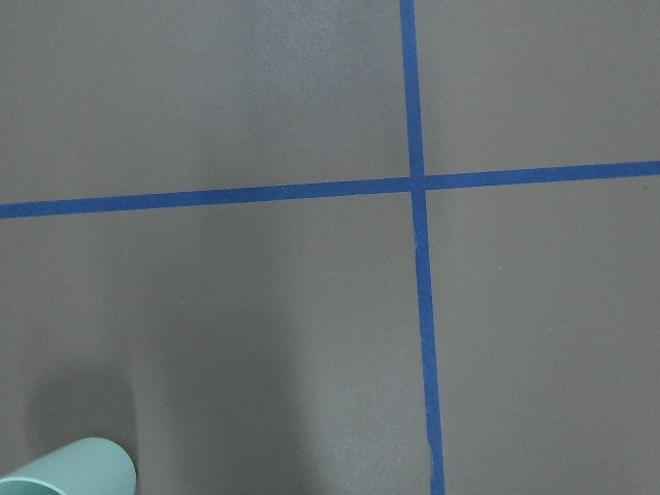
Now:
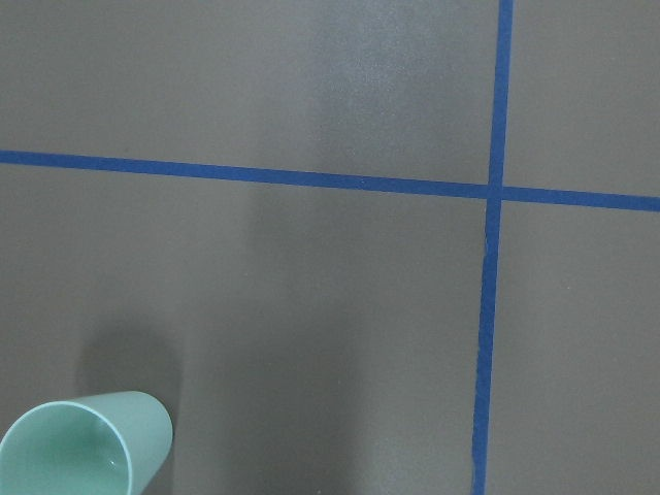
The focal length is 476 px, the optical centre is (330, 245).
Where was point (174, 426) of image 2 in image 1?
[136, 463]
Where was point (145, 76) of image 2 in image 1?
[38, 109]
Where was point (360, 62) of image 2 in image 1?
[265, 65]
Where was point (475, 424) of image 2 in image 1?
[427, 410]
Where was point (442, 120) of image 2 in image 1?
[357, 116]
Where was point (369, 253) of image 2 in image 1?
[303, 262]
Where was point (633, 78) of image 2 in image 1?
[539, 49]
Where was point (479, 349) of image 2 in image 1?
[421, 339]
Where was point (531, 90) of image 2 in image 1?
[441, 74]
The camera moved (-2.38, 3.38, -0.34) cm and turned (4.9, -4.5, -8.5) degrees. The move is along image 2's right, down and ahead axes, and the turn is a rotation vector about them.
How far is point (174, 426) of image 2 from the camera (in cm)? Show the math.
In image 1: (136, 463)
Lens distortion: small
With the camera's turn undone = (136, 463) rotated by (-4.9, 4.5, 8.5) degrees = (138, 477)
Shift in y = 477 - 426 = 51 px
Pixels from centre = 477 - 245 = 232 px
Depth = (focal length * move down - pixels from centre * move ahead) / shift = (476 * 3.38 - 232 * (-0.34)) / 51 = (1608.88 - (-78.88)) / 51 = 1687.76 / 51 = 33.1 cm
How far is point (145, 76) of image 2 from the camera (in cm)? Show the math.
In image 1: (38, 109)
Lens distortion: small
With the camera's turn undone = (38, 109) rotated by (-4.9, 4.5, 8.5) degrees = (112, 121)
Shift in y = 121 - 76 = 45 px
Pixels from centre = 121 - 245 = -124 px
Depth = (focal length * move down - pixels from centre * move ahead) / shift = (476 * 3.38 - (-124) * (-0.34)) / 45 = (1608.88 - 42.16) / 45 = 1566.72 / 45 = 34.8 cm
